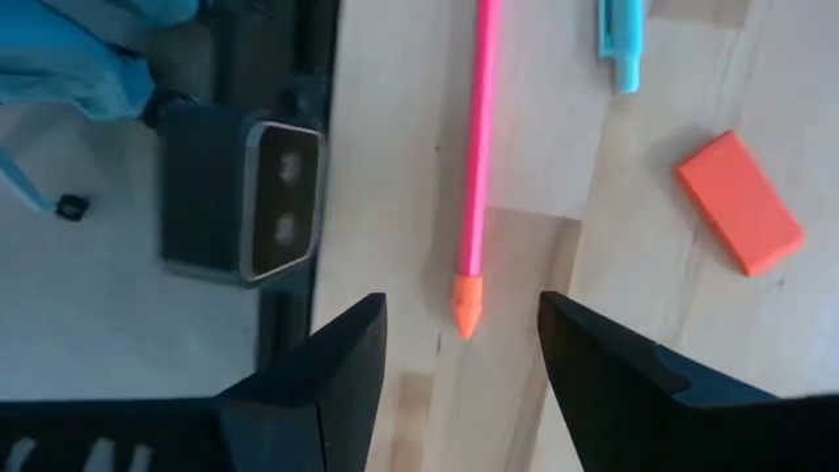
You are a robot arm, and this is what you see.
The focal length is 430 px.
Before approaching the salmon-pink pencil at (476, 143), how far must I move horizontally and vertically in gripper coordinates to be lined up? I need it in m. You'd move 0.006 m to the right and 0.034 m up.
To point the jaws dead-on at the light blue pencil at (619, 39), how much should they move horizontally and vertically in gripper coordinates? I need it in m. The sideways and vertical offset from the gripper's axis to the light blue pencil at (619, 39) is 0.051 m to the right and 0.068 m up.
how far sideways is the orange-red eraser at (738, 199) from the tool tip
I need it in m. Around 0.095 m to the right.
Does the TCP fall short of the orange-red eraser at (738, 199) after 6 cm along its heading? no
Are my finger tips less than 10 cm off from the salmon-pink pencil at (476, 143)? yes
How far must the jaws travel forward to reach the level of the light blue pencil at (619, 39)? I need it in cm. Approx. 5.5 cm.
